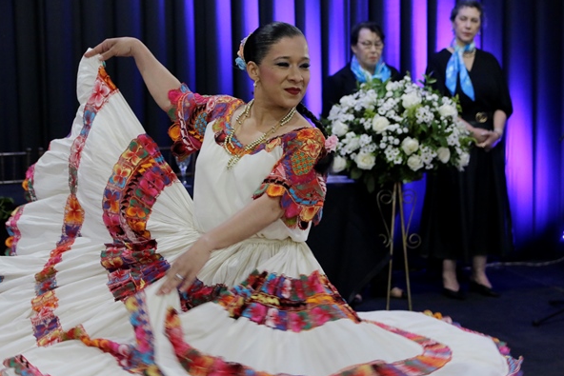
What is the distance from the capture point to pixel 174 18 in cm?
559

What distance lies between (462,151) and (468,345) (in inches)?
87.4

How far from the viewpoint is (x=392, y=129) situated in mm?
4329

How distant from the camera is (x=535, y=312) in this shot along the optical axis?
16.0 ft

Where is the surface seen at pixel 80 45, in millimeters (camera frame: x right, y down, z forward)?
(-1254, -889, 5396)

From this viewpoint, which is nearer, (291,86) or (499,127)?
(291,86)

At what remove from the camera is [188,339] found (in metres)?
2.33

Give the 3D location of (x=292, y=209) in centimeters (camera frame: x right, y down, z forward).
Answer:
(3, 6, 240)

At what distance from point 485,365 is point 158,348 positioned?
0.93 meters

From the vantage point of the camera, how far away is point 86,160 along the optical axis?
9.46ft

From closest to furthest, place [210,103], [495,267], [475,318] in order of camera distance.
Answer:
[210,103] → [475,318] → [495,267]

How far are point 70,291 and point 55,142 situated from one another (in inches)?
25.1

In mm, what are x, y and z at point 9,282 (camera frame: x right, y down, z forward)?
(-892, 308, 2834)

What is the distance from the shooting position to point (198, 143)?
2860 millimetres

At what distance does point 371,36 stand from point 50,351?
3309mm

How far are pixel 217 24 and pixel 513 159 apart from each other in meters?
2.40

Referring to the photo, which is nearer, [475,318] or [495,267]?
[475,318]

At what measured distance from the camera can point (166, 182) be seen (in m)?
2.77

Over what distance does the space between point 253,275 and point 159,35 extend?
3.32 m

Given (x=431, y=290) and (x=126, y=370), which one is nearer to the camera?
(x=126, y=370)

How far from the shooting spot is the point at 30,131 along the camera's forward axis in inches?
216

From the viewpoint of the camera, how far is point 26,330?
8.64 feet

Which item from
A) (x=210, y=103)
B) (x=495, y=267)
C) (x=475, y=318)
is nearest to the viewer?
(x=210, y=103)
